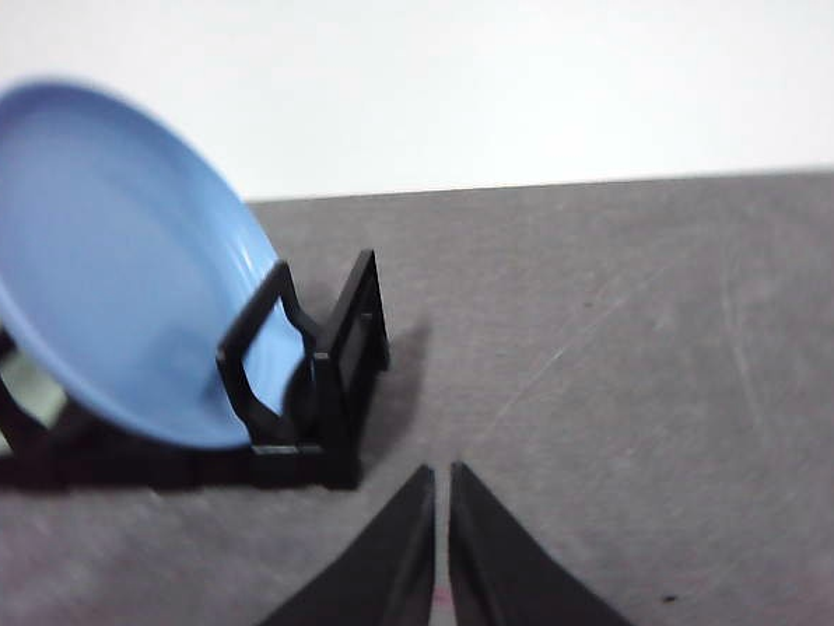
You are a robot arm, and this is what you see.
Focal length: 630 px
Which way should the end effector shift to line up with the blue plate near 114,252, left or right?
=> Left.
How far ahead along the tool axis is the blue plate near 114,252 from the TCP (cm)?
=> 21.2cm.
